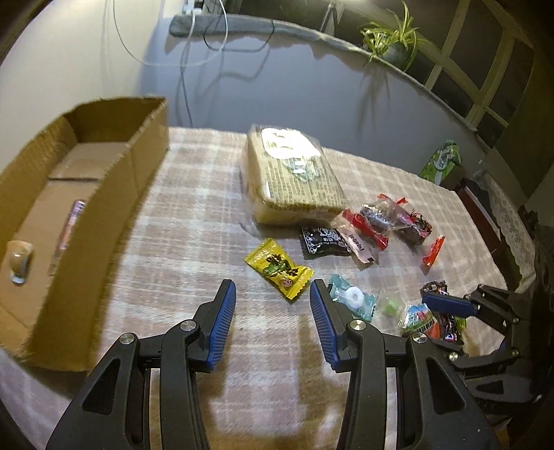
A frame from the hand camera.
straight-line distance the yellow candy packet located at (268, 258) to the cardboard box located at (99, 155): 237 millimeters
